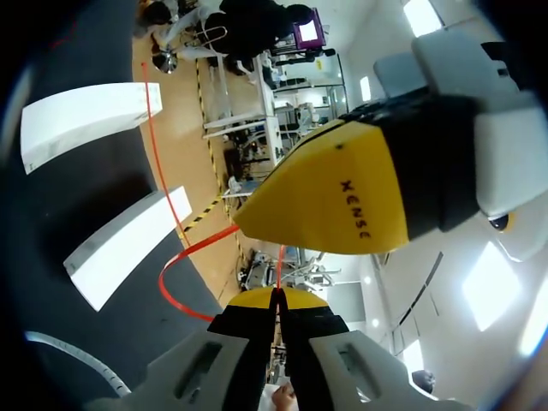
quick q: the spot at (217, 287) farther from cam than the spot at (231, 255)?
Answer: no
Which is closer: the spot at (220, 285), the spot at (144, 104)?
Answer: the spot at (144, 104)
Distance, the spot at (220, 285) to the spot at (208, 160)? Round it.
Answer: 1.4m
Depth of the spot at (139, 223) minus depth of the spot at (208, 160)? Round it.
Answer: -1.6m
